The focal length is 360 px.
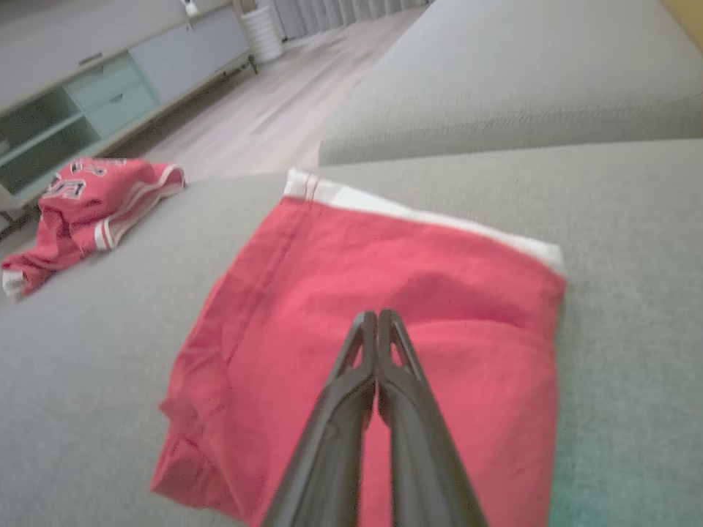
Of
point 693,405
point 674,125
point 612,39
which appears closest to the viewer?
point 693,405

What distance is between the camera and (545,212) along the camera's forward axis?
0.23m

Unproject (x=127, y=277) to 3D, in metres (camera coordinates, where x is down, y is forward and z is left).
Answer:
(0.014, 0.359, 0.216)

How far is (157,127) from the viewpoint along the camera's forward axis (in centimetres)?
267.0

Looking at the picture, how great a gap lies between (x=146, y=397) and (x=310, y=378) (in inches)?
5.89

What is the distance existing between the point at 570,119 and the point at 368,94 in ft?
1.03

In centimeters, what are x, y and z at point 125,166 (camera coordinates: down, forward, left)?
(-12.1, 47.3, 28.2)

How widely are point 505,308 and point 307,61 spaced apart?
10.055 feet

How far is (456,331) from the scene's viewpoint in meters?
0.14

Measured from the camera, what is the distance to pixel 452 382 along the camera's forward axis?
5.23 inches

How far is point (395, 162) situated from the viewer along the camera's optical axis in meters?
0.38

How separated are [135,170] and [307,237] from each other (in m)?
0.39

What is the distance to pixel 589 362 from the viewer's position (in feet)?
0.49

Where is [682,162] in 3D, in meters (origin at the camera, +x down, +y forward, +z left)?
(-0.071, 0.237, -0.230)

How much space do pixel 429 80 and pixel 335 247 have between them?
18.98 inches

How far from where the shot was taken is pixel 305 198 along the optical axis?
0.20 m

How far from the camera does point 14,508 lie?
0.21 metres

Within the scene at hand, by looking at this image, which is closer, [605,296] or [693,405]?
[693,405]

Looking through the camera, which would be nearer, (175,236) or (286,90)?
(175,236)

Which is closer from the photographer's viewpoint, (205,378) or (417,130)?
(205,378)

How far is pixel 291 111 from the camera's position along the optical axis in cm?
195.9

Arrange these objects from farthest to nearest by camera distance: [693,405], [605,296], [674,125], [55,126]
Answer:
[55,126]
[674,125]
[605,296]
[693,405]

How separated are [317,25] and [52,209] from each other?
390.7cm
